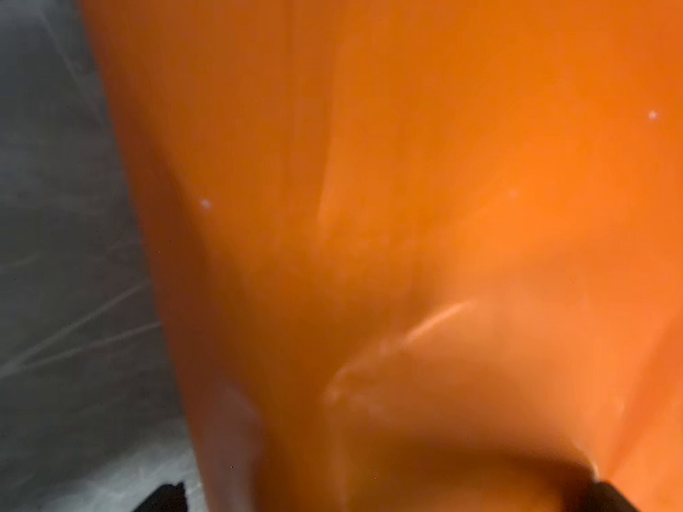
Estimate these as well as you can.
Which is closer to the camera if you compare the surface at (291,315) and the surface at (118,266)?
the surface at (291,315)
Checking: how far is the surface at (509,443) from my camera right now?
7.3 cm
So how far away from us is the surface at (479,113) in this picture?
6.3 cm
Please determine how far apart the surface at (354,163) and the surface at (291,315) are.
2.1 cm
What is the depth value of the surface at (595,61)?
6.9 cm
